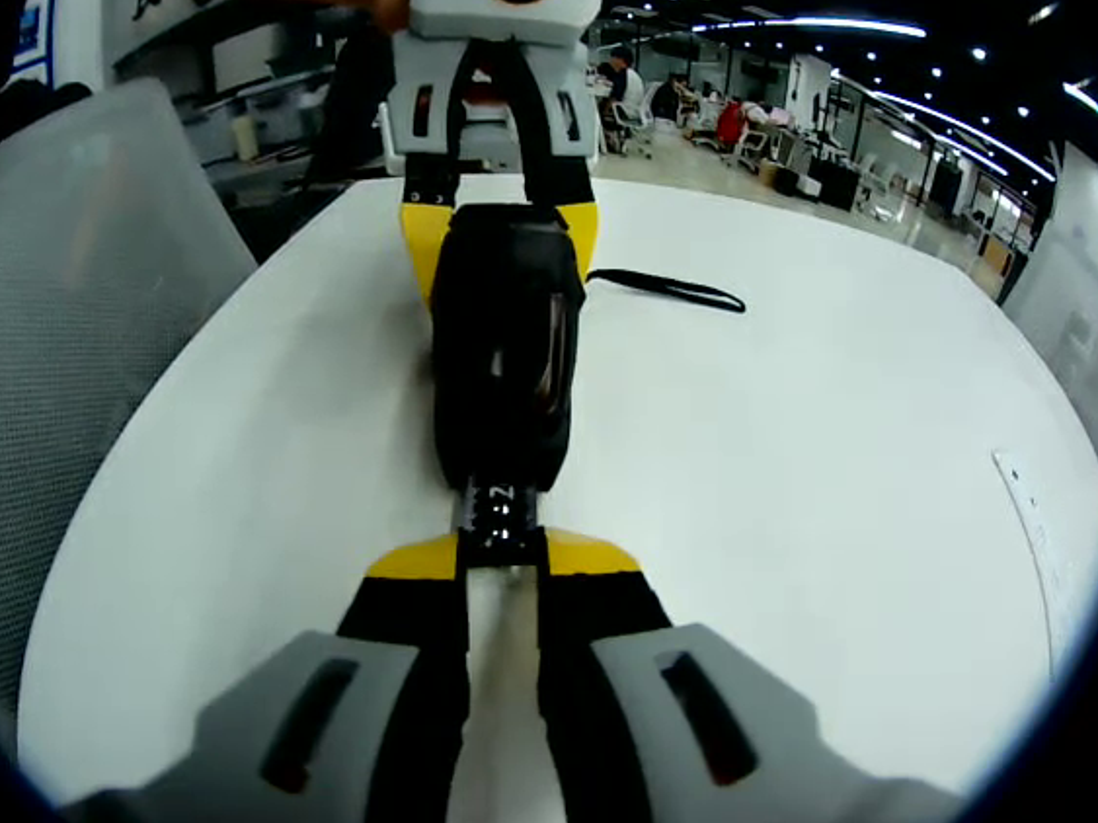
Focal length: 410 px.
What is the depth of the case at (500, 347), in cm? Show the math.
Real size ≈ 4.6 cm
Edge pixels: (433, 347), (576, 347)
Apparent size = 576 − 433 = 143 px
Depth = focal length × real size ÷ apparent size = 410 × 4.6 ÷ 143 = 13.2 cm
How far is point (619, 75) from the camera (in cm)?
312.5
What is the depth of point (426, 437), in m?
0.166
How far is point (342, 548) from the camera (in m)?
0.125
